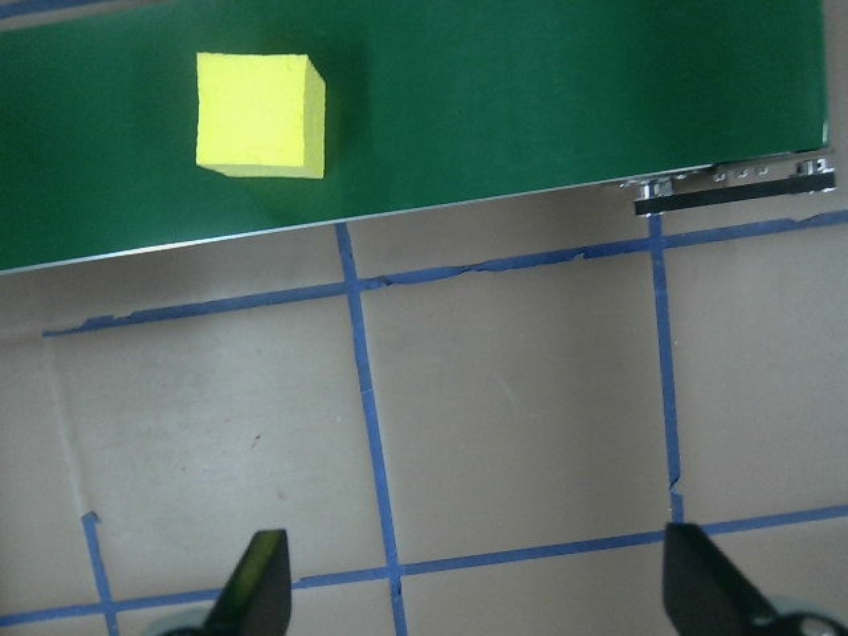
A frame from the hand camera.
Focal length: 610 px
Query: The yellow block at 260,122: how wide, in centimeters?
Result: Somewhere near 7.5 cm.
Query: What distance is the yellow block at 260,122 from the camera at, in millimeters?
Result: Looks like 366 mm.
